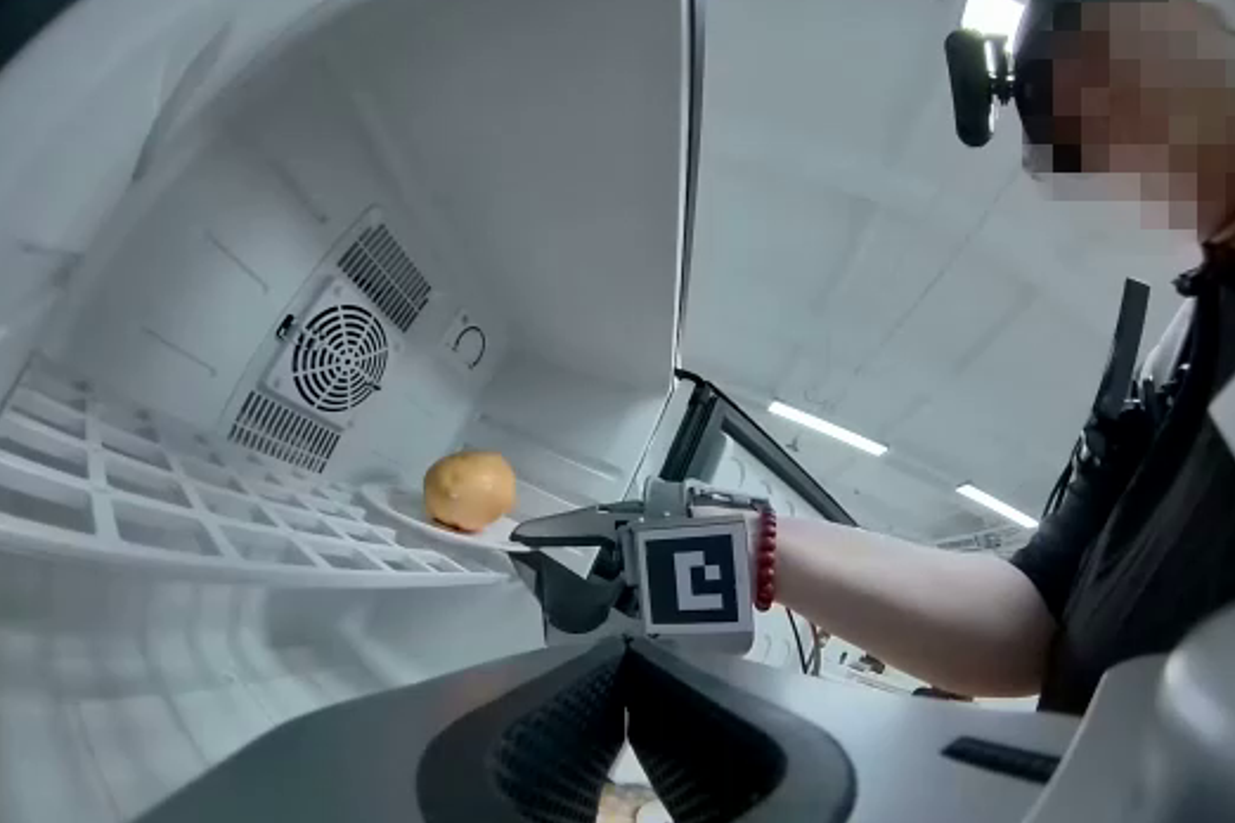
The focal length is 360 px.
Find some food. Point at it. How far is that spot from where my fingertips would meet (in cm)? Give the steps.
Where the fingertips would meet: pixel (643, 622), depth ≈ 11.0 cm
Food: pixel (469, 488), depth ≈ 25.0 cm
Ahead = object depth - fingertip depth = 25.0 - 11.0 = 14.0 cm
Right of the fingertips ≈ -11.7 cm
Down from the fingertips ≈ -3.2 cm
Total distance = sqrt(ahead^2 + right^2 + down^2) = sqrt(14.0^2 + (-11.7)^2 + (-3.2)^2) = 18.5 cm
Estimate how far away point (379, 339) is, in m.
0.253
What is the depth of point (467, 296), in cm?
32.8
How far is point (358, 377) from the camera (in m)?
0.245
